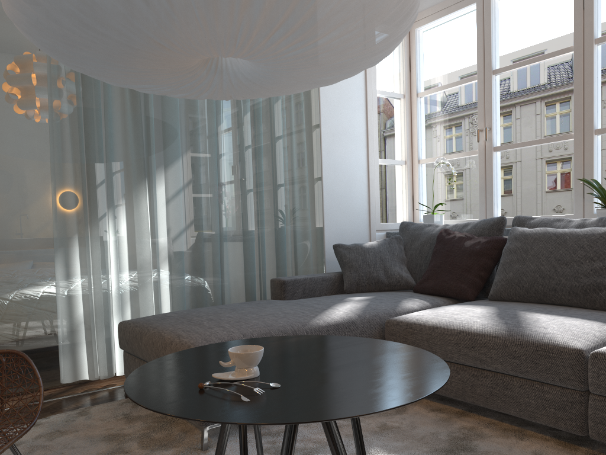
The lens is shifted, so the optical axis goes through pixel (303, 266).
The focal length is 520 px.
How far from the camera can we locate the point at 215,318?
8.16 ft

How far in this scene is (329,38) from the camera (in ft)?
5.69

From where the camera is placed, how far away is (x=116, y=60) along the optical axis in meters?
1.82

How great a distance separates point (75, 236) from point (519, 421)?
2.35 metres

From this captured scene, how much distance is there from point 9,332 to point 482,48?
3498 mm

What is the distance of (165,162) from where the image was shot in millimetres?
3076

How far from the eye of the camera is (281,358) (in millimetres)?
1507

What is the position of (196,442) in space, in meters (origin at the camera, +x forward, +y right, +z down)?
(2.09, -0.42, 0.70)

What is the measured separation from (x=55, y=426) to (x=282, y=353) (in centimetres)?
137

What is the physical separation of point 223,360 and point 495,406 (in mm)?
1166

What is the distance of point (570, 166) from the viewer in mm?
56457

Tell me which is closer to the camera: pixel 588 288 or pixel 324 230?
pixel 588 288

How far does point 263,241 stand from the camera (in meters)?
3.49

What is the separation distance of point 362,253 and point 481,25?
73.6 inches

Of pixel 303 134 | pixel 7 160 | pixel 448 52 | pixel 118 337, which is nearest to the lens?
pixel 7 160

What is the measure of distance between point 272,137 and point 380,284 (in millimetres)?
1218

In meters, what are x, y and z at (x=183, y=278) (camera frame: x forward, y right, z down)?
(3.16, -0.72, 0.07)

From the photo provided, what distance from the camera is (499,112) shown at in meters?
36.3

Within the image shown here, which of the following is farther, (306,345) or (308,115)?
(308,115)

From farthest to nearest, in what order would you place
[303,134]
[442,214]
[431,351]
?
[442,214] → [303,134] → [431,351]

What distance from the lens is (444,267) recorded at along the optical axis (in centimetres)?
304

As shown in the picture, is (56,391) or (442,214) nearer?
(56,391)

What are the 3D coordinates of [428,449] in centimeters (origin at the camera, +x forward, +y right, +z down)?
(195, 47, 68)
